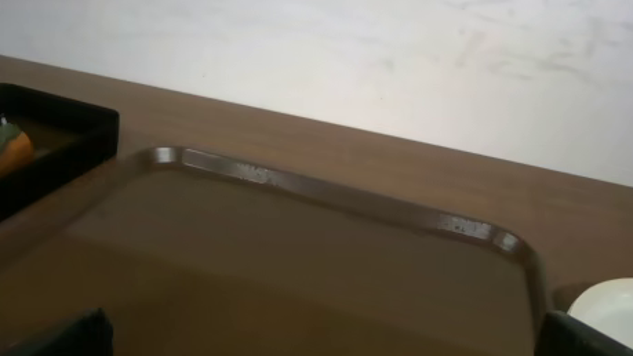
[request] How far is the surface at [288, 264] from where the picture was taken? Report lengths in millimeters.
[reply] approximately 372mm
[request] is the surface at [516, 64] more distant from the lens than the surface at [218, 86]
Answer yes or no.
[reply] no
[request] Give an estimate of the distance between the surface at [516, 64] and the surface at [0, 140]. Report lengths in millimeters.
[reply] approximately 576mm
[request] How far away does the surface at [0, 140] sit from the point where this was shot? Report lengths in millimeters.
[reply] approximately 439mm
